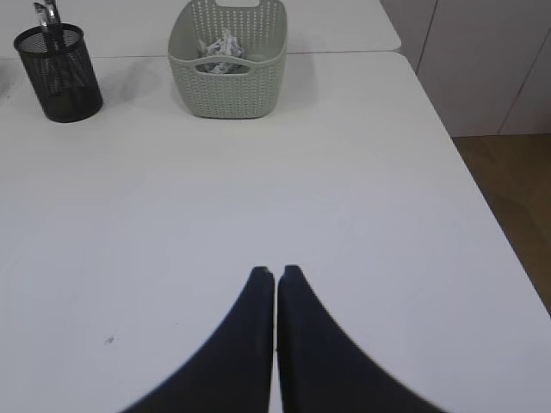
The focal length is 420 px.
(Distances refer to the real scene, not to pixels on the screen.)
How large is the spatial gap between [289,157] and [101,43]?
0.438 metres

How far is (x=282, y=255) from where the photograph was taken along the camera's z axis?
42.1 cm

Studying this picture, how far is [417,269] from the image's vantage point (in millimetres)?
410

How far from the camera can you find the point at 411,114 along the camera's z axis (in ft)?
1.939

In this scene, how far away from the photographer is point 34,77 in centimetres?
53.7

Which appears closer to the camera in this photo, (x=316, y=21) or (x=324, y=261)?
(x=324, y=261)

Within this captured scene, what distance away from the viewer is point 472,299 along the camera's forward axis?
1.271 ft

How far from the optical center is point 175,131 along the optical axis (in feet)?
1.856

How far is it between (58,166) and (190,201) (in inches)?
6.95

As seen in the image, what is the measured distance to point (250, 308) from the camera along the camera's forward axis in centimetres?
9.2

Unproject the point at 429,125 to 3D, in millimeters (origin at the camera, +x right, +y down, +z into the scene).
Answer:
(205, -88, 574)

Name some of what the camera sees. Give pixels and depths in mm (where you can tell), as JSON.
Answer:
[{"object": "grey-green basket", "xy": [228, 86], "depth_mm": 536}, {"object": "black mesh pen holder", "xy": [59, 70]}]

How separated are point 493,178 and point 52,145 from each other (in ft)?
4.596

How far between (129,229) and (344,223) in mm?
227

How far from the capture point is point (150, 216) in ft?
1.502

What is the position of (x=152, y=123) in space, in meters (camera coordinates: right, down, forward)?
(-0.169, -0.091, 0.577)

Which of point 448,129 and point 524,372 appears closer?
point 524,372

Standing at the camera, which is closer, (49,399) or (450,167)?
(49,399)
